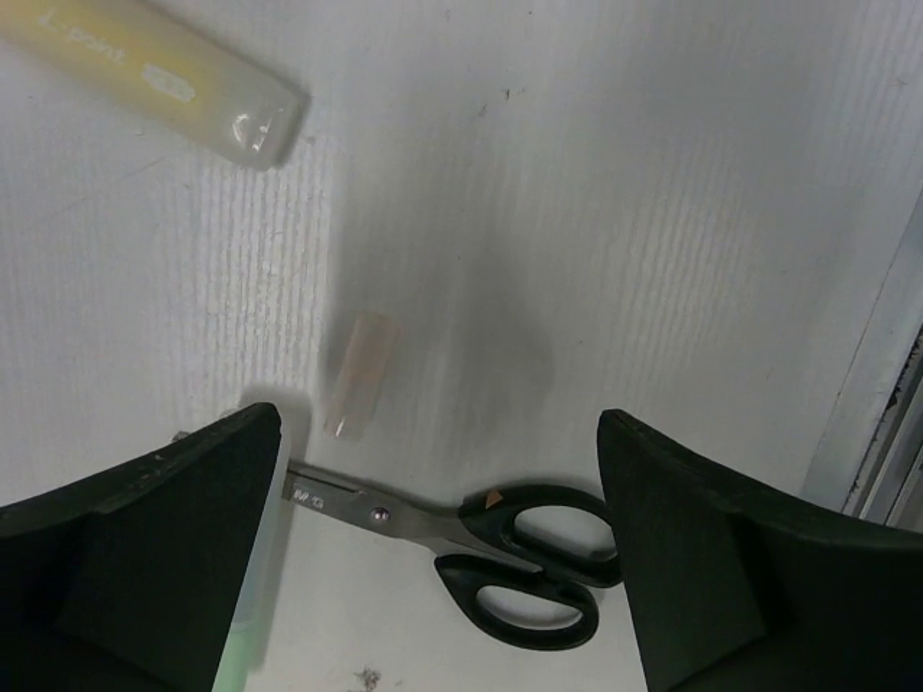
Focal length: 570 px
To centre the white container at <123, 46> in the photo, should the white container at <123, 46> be slid left or right, as seen from the camera? -> right
Were the photo reflected across its horizontal midline, where would the white container at <123, 46> end up, left or right? -> left
